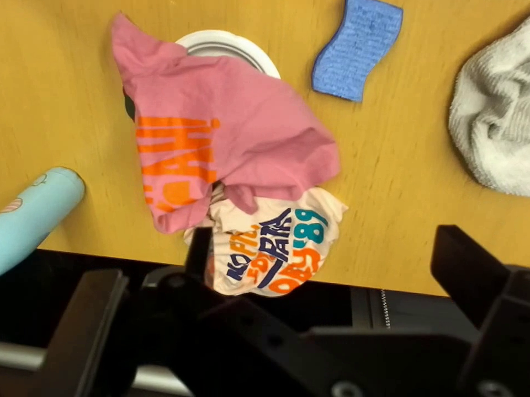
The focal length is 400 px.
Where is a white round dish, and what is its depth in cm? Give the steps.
Pixel: (253, 51)
Opposite edges: (183, 36), (271, 60)
Size in the image = √((271 − 183)² + (60 − 36)²) = 91 px
Real size ≈ 11.4 cm
Distance = focal length × real size / size in the image = 400 × 11.4 / 91 = 50.1 cm
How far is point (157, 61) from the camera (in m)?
0.493
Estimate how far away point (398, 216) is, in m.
0.601
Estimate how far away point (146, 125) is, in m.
0.497
